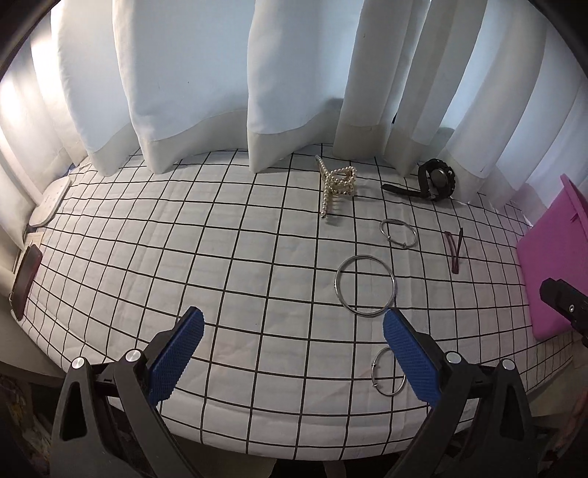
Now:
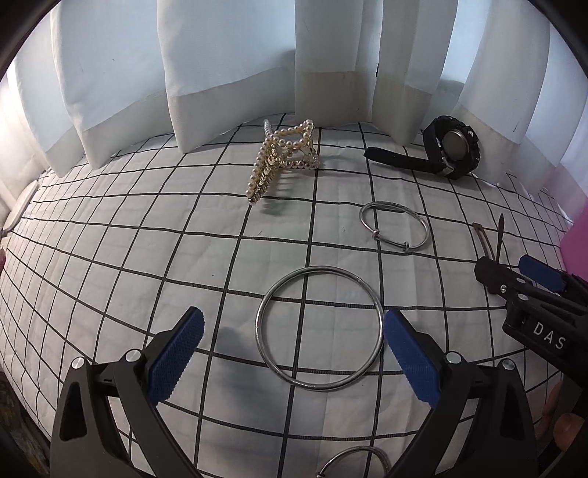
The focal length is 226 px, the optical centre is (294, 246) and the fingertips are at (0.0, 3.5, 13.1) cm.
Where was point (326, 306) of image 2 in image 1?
[367, 275]
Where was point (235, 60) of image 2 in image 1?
[302, 111]
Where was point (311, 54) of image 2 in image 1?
[353, 113]
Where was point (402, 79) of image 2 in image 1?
[410, 134]
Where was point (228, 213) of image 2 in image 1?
[305, 223]
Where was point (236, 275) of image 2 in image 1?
[320, 260]
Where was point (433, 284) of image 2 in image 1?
[419, 265]
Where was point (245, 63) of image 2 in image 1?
[307, 112]
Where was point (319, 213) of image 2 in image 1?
[358, 225]
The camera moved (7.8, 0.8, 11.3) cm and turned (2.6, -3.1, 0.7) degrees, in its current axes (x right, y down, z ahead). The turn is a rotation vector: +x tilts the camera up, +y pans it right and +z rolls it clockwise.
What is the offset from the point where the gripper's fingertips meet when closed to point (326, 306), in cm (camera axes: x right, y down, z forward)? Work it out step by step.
In image 1: (367, 275)
Lens distortion: too large to triangulate
Estimated depth ≈ 12.4 cm
Right of the camera = (x − centre x) × depth / focal length = (326 − 294) × 12.4 / 226 = 1.8 cm
Down from the camera = (y − centre y) × depth / focal length = (306 − 246) × 12.4 / 226 = 3.3 cm
Offset = (right, down, depth) − fingertips = (1.8, 3.3, 12.4) − (0.0, 3.5, 13.1) = (1.8, -0.2, -0.7) cm
Would closing now pinch that exact spot? yes
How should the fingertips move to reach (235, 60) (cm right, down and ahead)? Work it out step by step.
In image 1: (302, 111)
Lens distortion: too large to triangulate
Estimated depth ≈ 15.3 cm
Right of the camera ≈ -5.5 cm
Down from the camera ≈ -17.5 cm
Offset = (right, down, depth) − fingertips = (-5.5, -17.5, 15.3) − (0.0, 3.5, 13.1) = (-5.5, -21.0, 2.2) cm
Would closing now pinch that exact spot? no
